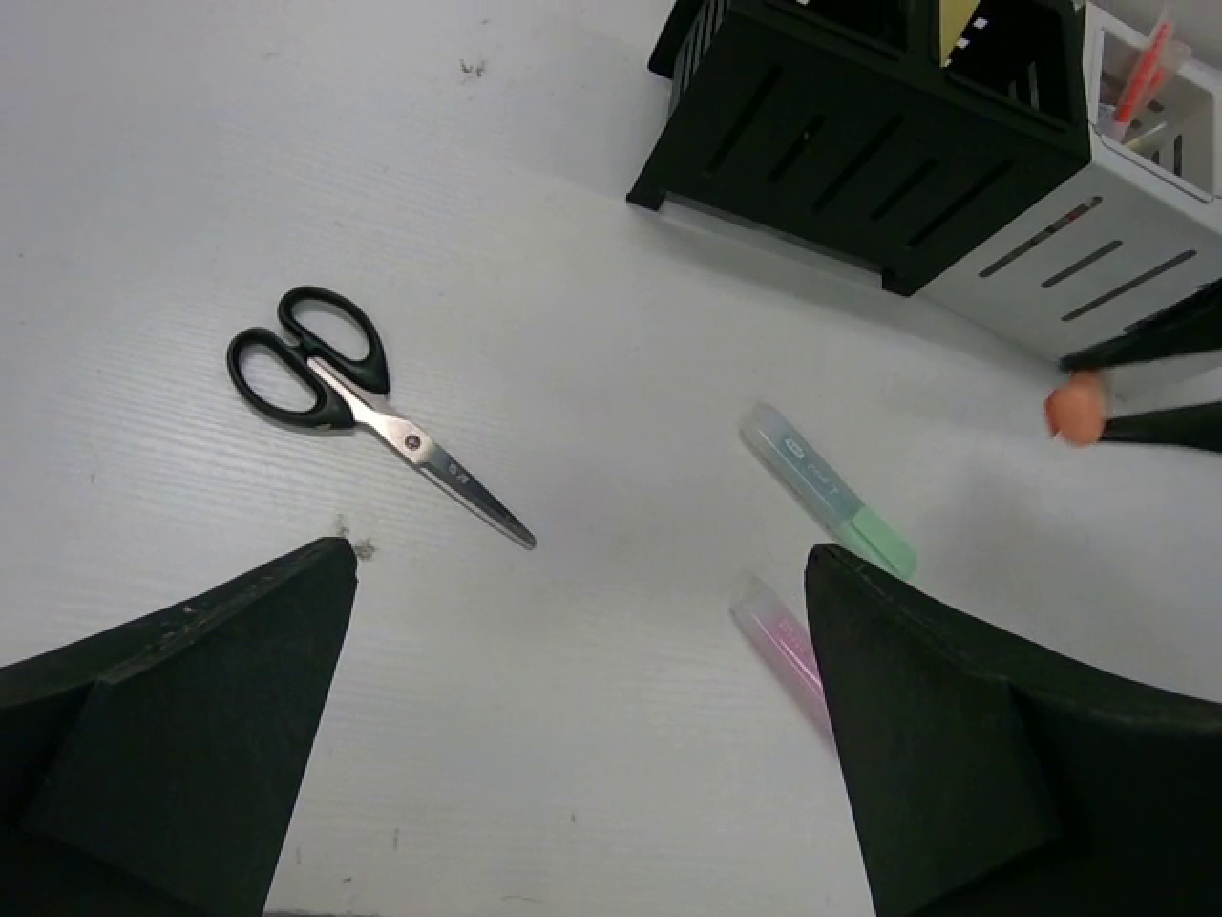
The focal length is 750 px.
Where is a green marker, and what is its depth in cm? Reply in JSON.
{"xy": [770, 434], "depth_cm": 38.6}
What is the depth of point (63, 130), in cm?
33.0
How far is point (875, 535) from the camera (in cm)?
38.0
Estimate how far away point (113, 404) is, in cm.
30.4
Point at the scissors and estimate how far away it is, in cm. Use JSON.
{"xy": [350, 386], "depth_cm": 33.1}
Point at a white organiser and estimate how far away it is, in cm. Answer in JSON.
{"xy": [1121, 243], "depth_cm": 38.1}
